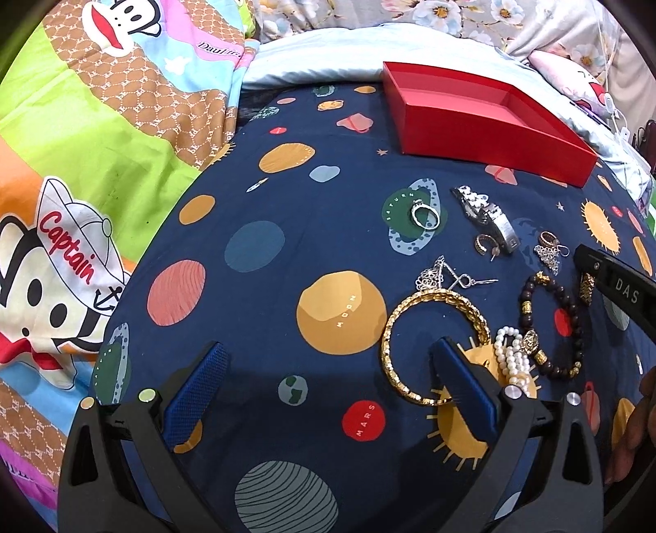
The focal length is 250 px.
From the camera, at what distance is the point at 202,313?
13.1cm

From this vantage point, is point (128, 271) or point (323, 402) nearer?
point (323, 402)

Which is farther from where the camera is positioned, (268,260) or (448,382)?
(268,260)

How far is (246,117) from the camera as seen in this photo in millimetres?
436

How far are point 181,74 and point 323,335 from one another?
0.49 meters

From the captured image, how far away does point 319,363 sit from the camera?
0.368ft

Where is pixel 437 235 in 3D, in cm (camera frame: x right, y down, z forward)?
(6.9, -2.0, 14.9)

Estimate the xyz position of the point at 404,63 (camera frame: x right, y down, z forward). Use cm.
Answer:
(11.8, -31.7, 28.5)

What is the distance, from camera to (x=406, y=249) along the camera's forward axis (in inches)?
5.72

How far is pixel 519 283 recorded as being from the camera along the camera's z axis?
0.12m

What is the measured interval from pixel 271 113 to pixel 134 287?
0.926ft

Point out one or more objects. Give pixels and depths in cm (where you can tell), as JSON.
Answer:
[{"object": "gold bangle", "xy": [434, 335]}, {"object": "bright cartoon blanket", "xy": [82, 184]}, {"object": "red box", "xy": [471, 135], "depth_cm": 16.5}, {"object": "dark bead bracelet", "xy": [550, 323]}, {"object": "pearl bracelet", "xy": [511, 352]}]

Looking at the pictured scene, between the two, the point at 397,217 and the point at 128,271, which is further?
the point at 128,271

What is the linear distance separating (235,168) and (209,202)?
4.9 cm

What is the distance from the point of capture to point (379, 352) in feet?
0.37

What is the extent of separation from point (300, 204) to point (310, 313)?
0.08 metres

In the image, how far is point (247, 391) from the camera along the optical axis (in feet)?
0.35

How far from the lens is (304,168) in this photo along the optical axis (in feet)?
0.66
